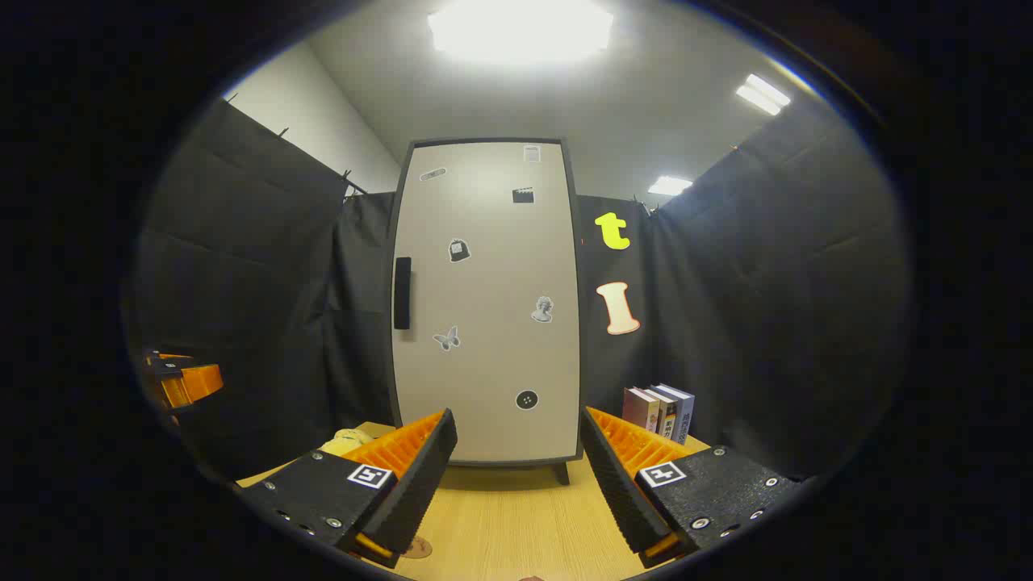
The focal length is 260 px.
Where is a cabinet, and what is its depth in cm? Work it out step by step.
Pixel: (488, 303)
Endpoints: (393, 303), (578, 300)
Size in the image = sqrt((578 - 393)^2 + (303 - 300)^2) = 185 px
Real size: about 35.0 cm
Depth = focal length * real size / size in the image = 260 * 35.0 / 185 = 49.2 cm
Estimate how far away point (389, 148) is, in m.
1.826
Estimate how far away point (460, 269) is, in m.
0.473
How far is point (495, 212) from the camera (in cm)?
48.9
